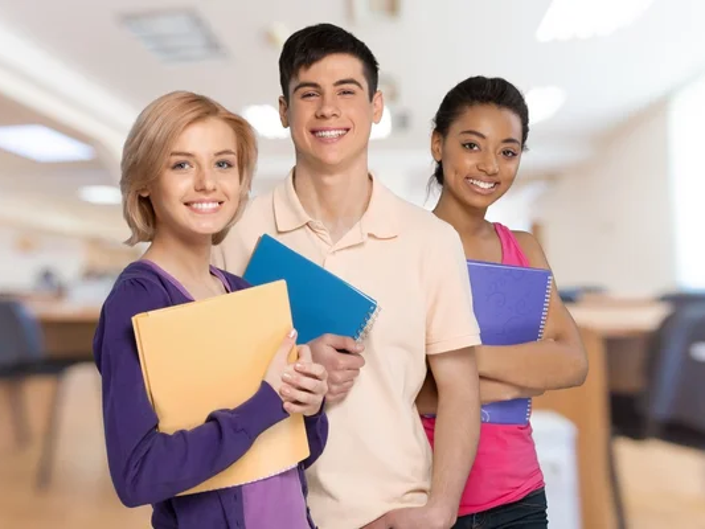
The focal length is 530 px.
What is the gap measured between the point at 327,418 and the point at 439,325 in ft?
0.61

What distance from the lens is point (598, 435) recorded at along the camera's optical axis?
1.64 m

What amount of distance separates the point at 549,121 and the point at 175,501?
2.75 m

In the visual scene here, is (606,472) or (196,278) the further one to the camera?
(606,472)

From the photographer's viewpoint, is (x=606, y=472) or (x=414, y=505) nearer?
(x=414, y=505)

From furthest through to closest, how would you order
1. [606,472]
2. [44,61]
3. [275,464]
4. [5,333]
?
[44,61]
[5,333]
[606,472]
[275,464]

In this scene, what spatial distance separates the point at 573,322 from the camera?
2.76 feet

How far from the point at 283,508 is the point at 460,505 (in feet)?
0.96

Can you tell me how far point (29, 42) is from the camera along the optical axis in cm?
294

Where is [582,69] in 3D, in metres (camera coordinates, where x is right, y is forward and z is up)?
(1.14, 2.61, 0.97)

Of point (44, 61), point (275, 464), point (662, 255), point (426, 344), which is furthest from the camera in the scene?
point (662, 255)

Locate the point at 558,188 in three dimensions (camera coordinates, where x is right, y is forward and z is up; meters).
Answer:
(1.39, 3.53, 0.51)

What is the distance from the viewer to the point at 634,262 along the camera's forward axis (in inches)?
161

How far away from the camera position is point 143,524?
7.15ft

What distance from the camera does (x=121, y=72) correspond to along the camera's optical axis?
2978 millimetres

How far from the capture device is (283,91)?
717 mm

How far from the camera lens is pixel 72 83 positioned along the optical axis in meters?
3.20

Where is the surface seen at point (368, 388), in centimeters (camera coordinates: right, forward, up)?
(2, 69, -16)

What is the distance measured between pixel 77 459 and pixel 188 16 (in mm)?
2303

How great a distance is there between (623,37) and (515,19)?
864 millimetres

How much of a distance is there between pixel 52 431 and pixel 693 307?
303 cm

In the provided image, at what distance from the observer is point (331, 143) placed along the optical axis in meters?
0.67

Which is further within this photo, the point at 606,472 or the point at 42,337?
the point at 42,337
